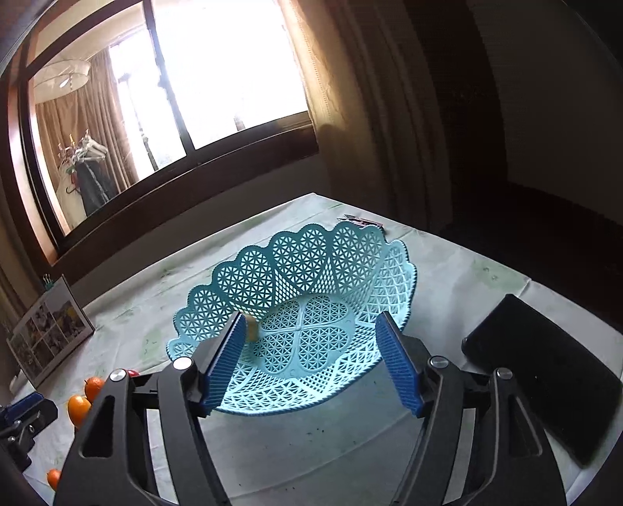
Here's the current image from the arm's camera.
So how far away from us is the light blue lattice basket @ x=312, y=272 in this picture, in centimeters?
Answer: 26.9 centimeters
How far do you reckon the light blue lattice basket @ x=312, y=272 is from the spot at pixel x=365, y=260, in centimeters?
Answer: 6.7 centimeters
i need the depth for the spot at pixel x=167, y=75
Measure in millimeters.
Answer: 576 millimeters
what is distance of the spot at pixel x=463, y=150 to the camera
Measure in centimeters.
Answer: 115.2 centimeters
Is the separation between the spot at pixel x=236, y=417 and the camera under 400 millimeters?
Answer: Yes
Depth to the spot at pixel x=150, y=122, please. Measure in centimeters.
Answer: 64.5 centimeters
